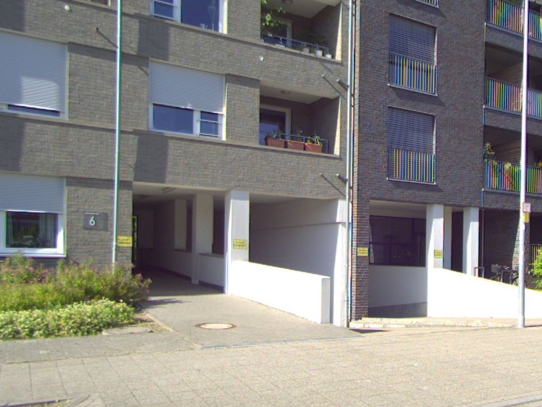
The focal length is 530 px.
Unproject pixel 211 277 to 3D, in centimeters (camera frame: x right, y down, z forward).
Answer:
(-181, 221, 1659)

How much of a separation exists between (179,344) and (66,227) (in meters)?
6.51

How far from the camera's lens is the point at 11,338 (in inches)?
328

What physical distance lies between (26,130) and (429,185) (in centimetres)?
1188

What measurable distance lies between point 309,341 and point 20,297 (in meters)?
5.36

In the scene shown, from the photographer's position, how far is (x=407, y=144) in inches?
694

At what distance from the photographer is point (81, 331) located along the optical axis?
364 inches

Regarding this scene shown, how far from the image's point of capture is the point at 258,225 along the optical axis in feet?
73.2

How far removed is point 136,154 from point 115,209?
1.46m

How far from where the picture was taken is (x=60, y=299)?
10.6 metres

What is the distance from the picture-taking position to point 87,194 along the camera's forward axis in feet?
44.8

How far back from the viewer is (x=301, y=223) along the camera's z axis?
18823 mm

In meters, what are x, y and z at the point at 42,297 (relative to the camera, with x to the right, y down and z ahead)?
(-4.19, 1.70, 10.33)

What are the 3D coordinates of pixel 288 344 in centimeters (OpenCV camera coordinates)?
(28, 207, 797)

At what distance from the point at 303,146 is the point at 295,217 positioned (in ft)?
11.1

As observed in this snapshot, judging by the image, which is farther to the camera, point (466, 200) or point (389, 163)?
point (466, 200)

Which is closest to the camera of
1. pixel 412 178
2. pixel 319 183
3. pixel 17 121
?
pixel 17 121

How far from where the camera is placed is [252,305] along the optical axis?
1230 cm

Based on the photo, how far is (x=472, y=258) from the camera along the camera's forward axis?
726 inches

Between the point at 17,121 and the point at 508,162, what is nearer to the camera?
the point at 17,121

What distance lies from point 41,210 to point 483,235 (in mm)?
15990

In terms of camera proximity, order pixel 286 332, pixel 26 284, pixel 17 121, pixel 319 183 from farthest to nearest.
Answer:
1. pixel 319 183
2. pixel 17 121
3. pixel 26 284
4. pixel 286 332
